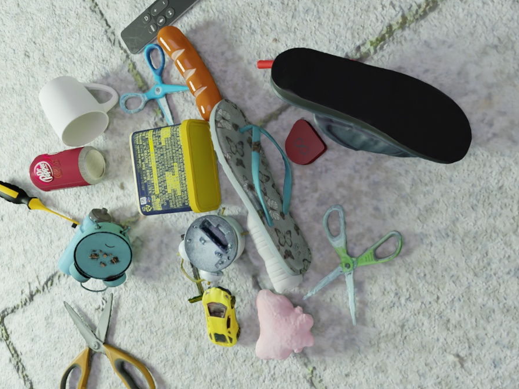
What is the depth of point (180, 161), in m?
0.763
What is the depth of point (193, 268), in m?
0.814
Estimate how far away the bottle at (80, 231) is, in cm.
88.4
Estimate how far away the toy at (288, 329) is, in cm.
76.3
